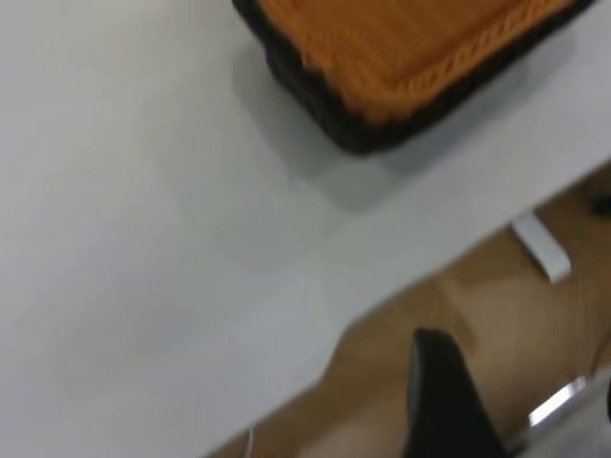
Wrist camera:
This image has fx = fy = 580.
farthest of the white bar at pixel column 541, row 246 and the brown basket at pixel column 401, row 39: The white bar
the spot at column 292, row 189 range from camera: 516 millimetres
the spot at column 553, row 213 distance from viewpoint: 1421 millimetres
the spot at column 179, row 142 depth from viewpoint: 527 millimetres
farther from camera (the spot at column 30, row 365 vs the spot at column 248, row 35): The spot at column 248, row 35
